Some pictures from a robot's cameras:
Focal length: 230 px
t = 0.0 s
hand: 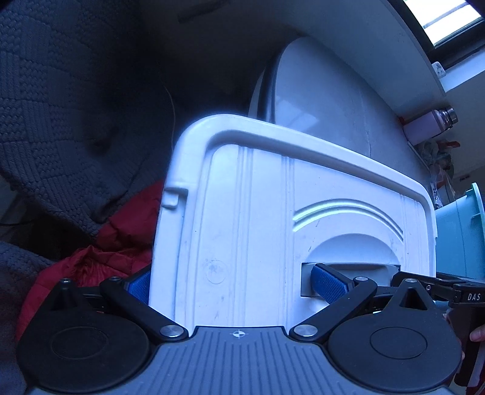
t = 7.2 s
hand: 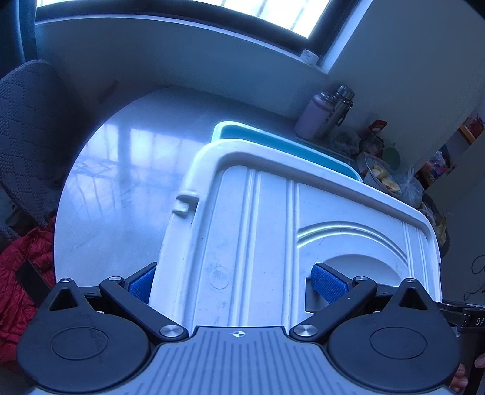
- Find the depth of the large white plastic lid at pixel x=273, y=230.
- 13.9 cm
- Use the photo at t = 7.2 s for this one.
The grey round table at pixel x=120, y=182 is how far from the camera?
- 39.7 cm
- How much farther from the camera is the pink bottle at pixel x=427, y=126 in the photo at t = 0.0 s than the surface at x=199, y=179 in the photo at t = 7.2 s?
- 38.9 cm
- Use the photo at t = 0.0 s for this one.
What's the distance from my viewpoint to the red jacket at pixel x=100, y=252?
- 33.4 cm
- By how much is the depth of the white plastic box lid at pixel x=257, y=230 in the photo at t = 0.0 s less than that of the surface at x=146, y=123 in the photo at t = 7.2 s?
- 38.4 cm
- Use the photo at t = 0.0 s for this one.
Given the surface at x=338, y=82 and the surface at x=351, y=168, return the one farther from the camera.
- the surface at x=338, y=82
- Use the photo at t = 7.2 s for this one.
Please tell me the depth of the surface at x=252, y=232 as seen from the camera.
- 13.5 cm
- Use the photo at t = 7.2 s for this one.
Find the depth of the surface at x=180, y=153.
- 50.0 cm
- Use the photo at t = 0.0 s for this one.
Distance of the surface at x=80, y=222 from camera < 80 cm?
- yes
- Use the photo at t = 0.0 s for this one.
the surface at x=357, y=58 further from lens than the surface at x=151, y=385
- yes
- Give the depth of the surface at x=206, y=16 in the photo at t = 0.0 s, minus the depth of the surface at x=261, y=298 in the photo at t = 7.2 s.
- 24.0 cm
